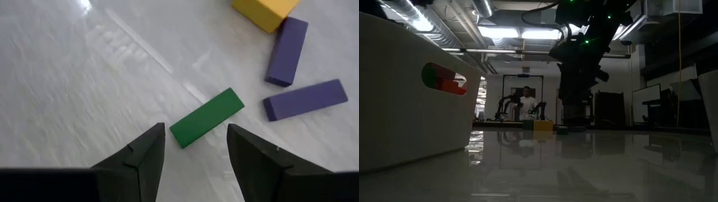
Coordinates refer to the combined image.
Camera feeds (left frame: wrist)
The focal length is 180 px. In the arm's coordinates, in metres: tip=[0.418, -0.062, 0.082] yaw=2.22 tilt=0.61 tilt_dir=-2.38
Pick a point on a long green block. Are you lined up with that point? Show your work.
Long green block: at (207, 123)
Spot straight below the gripper: (195, 139)
Offset right in the image ≈ 0.012 m
Offset up in the image ≈ 0.015 m
Image right, in the arm's axes = (cos(yaw), sin(yaw)) = (cos(2.22), sin(2.22)) = (-0.605, 0.797)
Image up, in the arm's axes = (-sin(yaw), cos(yaw)) = (-0.797, -0.605)
Move = offset right × image right + offset up × image up = 0.012 × (-0.605, 0.797) + 0.015 × (-0.797, -0.605) = (-0.019, 0.000) m
New position = tip + move = (0.418, -0.062) + (-0.019, 0.000) = (0.399, -0.062) m
Length of the move = √((-0.019)² + 0.000²) = 0.019 m
Lined up (within 0.02 m)? 0.019 < 0.02, so yes
